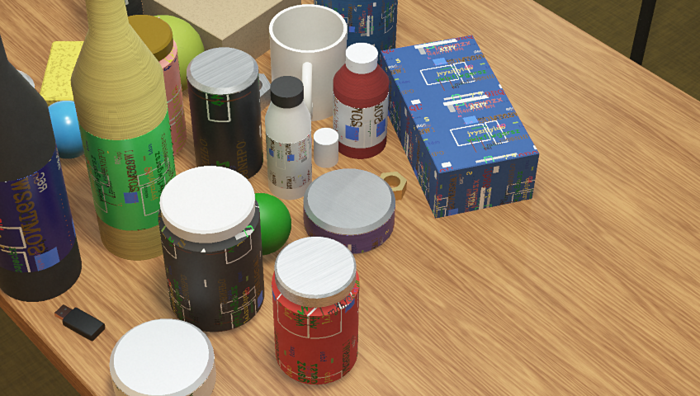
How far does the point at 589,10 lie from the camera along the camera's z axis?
287.9 cm

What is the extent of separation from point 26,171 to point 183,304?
0.568 ft

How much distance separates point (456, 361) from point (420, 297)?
76 millimetres

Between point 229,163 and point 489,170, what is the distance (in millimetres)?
244

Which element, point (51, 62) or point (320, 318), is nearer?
point (320, 318)

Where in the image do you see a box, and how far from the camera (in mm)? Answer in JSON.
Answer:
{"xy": [458, 127], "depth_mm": 1177}

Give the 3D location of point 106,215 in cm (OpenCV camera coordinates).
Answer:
(-21.5, 1.6, 110.4)

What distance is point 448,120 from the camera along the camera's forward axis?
3.882ft

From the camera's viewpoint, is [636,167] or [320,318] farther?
[636,167]

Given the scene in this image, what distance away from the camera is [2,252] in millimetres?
1060

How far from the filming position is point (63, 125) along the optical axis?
3.902ft

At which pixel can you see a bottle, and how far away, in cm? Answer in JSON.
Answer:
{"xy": [361, 103], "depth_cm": 118.1}

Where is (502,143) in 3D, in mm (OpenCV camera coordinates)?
(142, -50, 1162)

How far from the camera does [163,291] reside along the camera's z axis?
1.112 m

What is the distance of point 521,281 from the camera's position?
1.125 meters

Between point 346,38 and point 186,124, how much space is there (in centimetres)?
18.5

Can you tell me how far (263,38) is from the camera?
1.332 meters

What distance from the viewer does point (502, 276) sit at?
1.128 metres

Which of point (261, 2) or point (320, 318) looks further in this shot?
point (261, 2)
